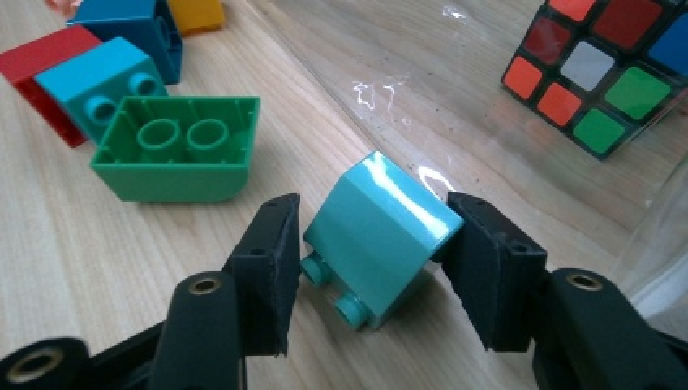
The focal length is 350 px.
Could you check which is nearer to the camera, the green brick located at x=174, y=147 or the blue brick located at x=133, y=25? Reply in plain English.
The green brick.

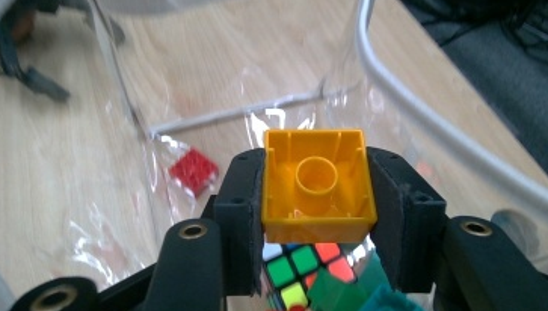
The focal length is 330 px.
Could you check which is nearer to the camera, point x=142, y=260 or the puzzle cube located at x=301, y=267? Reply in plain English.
The puzzle cube located at x=301, y=267.

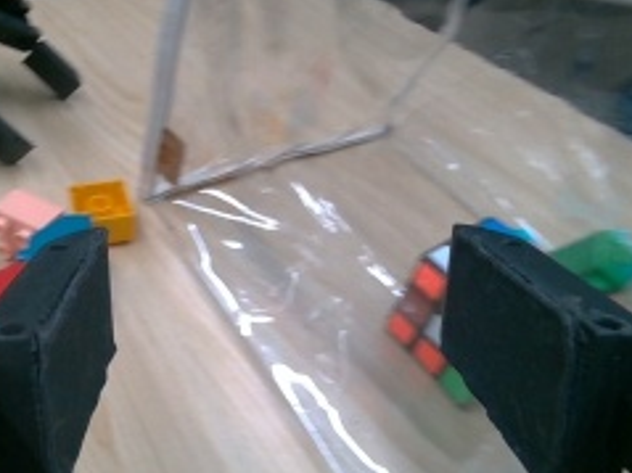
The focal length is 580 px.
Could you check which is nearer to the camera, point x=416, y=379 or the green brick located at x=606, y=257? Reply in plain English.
The green brick located at x=606, y=257.

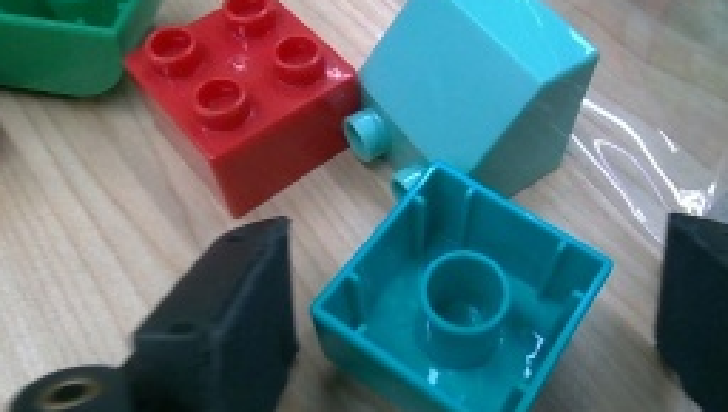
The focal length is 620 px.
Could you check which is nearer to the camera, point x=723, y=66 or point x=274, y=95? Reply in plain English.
Point x=274, y=95.

